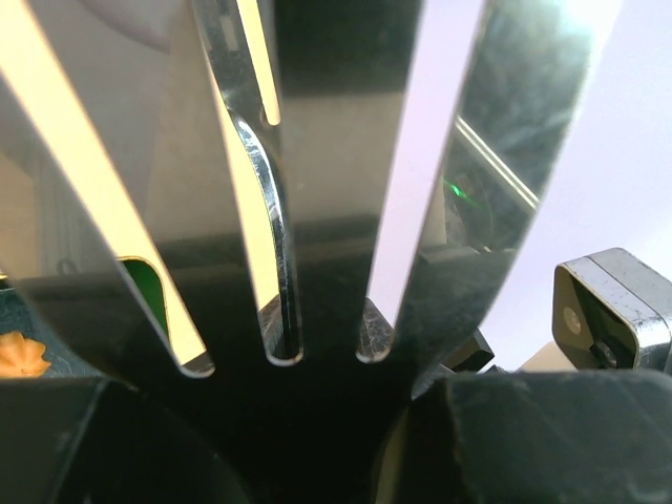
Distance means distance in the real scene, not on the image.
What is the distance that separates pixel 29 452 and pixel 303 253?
0.132ft

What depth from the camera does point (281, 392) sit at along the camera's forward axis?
76mm

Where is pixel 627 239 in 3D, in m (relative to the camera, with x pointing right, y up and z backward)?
(0.440, 0.028, -0.620)

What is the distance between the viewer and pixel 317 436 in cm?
8.2

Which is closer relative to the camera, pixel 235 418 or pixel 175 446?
pixel 175 446

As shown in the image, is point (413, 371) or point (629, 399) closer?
point (629, 399)

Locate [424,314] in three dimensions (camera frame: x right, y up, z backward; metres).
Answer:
(0.015, -0.010, -0.070)

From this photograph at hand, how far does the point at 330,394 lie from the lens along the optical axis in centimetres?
7.6

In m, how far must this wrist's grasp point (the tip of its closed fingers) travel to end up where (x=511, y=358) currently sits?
0.649

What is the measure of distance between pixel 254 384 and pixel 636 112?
2.273ft

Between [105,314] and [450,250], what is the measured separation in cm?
5.8

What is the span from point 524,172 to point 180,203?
0.052 meters

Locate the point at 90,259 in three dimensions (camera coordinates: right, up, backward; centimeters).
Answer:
(-3.9, 0.0, -6.4)

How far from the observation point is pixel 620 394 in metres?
0.032

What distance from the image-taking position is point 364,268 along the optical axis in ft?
0.214

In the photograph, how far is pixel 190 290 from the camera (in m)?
0.067

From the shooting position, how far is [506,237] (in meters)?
0.068

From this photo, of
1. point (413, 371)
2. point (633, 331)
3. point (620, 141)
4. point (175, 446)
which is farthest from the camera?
point (620, 141)

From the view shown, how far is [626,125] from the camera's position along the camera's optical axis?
0.576 meters

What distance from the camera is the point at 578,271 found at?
0.464 ft

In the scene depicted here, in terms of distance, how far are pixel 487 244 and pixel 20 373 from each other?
0.284 meters

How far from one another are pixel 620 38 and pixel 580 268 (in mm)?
606

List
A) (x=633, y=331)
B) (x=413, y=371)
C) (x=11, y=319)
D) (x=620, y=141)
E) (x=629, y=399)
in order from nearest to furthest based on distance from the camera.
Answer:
(x=629, y=399) < (x=413, y=371) < (x=633, y=331) < (x=11, y=319) < (x=620, y=141)

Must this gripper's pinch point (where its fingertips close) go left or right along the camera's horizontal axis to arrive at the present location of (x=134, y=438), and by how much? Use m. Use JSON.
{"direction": "left", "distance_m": 0.018}

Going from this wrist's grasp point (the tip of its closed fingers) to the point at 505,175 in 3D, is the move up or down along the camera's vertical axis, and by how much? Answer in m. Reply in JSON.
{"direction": "up", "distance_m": 0.029}

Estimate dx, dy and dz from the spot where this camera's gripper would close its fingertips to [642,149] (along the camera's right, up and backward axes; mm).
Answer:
(438, 171, -430)
